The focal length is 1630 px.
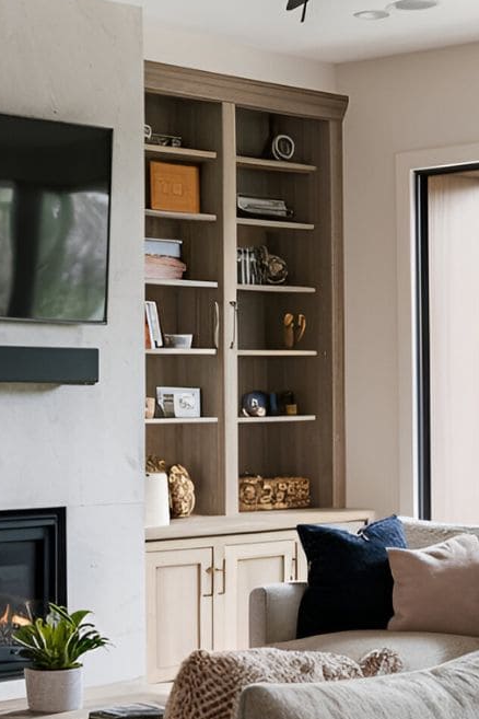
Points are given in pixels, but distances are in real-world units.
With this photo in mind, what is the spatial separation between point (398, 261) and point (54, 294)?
209cm

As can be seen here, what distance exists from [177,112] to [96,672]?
2.61 metres

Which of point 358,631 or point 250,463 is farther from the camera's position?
point 250,463

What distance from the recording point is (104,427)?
249 inches

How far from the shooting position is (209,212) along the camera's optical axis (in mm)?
7310

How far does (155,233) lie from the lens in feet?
24.0

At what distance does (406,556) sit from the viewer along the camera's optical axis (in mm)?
5688

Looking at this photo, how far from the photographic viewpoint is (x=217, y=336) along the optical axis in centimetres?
727

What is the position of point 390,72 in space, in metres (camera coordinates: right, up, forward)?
(0.70, 1.33, 7.64)

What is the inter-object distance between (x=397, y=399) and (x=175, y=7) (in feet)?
7.00

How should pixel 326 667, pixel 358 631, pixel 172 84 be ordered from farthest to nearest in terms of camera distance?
pixel 172 84
pixel 358 631
pixel 326 667

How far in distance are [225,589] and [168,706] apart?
4.23m

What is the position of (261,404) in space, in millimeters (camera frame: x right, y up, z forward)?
(105, -212, 7692)

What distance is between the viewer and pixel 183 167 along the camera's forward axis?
283 inches

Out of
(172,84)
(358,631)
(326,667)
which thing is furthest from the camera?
(172,84)

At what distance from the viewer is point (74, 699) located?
14.2ft

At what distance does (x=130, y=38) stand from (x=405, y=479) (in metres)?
2.42

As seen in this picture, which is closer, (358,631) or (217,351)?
(358,631)

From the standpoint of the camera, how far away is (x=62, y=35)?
620cm

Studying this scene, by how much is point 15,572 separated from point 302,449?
7.32 ft

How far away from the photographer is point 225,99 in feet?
23.7

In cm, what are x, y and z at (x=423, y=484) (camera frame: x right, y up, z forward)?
(85, -58, 753)
